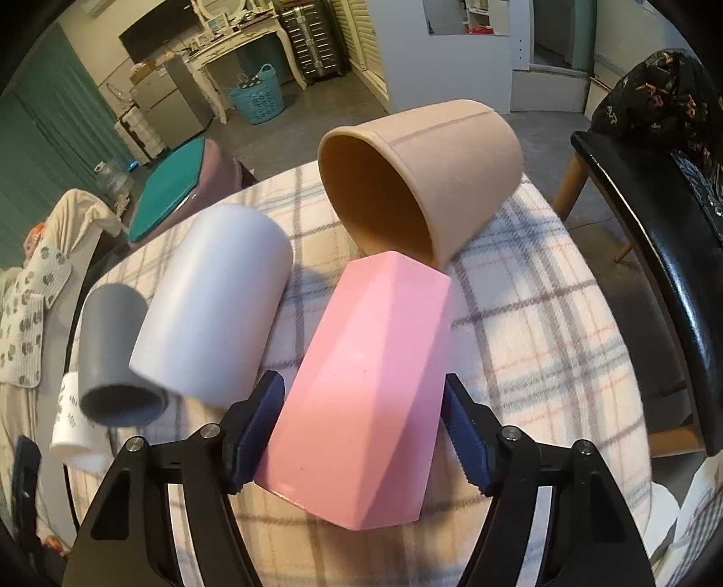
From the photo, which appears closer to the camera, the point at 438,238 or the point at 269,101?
the point at 438,238

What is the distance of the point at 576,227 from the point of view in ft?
2.27

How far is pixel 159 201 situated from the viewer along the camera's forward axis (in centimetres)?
40.2

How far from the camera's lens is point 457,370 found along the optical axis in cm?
13.2

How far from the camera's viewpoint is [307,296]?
0.17 meters

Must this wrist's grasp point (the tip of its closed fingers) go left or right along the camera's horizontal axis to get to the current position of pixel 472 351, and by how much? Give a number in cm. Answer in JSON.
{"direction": "right", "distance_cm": 5.6}

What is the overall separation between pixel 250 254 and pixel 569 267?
7.27 inches

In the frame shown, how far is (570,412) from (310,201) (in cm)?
22.8

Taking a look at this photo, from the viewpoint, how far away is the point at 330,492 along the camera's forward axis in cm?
6.6

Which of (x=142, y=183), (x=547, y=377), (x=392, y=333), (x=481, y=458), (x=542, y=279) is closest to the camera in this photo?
(x=481, y=458)

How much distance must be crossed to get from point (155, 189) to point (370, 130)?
594 mm

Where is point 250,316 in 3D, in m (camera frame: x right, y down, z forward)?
(-0.054, 0.006, 0.128)

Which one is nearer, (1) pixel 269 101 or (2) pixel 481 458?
(2) pixel 481 458

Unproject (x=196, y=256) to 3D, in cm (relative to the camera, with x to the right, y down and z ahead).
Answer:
(-8.0, -2.3, 11.7)

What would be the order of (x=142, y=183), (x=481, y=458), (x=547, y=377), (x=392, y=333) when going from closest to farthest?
(x=481, y=458), (x=392, y=333), (x=547, y=377), (x=142, y=183)

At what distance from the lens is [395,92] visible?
918 mm

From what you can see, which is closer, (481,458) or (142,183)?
(481,458)

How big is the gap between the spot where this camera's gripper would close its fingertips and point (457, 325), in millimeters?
57

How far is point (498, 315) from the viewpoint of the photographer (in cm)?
13.8

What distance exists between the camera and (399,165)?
0.09m

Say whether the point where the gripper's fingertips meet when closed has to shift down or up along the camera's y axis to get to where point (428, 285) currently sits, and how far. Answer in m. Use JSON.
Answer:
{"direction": "up", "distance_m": 0.044}

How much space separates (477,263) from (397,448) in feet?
0.39

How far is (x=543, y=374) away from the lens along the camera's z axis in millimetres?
118

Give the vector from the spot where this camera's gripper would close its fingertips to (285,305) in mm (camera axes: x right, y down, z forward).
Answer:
(-49, -35, 44)

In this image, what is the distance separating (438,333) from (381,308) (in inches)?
0.92

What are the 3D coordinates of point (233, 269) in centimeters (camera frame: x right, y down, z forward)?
(-6.1, -1.6, 12.2)

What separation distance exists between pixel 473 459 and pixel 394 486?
26mm
